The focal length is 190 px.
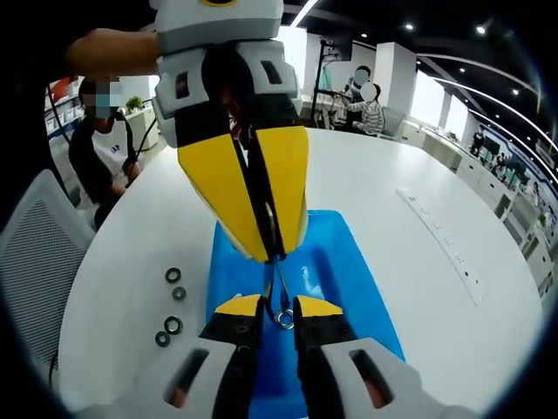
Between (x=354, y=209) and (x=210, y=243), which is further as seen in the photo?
(x=354, y=209)

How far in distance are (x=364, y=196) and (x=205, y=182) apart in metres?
0.311

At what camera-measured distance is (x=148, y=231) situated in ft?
0.687

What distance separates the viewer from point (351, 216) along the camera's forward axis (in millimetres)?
266

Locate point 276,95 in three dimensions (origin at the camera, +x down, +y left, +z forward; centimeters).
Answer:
(-5.4, 0.2, 7.2)

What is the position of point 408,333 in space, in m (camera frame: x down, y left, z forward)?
(0.123, -0.132, 0.125)

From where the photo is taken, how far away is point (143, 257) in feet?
0.578

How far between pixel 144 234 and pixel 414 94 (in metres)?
5.208

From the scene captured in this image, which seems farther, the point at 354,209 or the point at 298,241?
the point at 354,209

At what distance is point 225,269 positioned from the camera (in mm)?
162

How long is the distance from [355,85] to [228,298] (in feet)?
8.268

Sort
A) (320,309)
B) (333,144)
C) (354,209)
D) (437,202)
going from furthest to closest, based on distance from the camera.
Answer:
(333,144)
(437,202)
(354,209)
(320,309)

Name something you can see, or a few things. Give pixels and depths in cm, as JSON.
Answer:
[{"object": "blue container", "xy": [350, 279], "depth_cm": 14.9}, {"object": "washer", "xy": [285, 319], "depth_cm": 14.3}]

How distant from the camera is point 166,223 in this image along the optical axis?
0.224 metres

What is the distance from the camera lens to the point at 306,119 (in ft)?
8.070

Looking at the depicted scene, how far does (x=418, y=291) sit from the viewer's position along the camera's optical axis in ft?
0.535

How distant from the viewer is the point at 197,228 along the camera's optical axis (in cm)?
22.4

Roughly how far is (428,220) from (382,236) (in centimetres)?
14.5
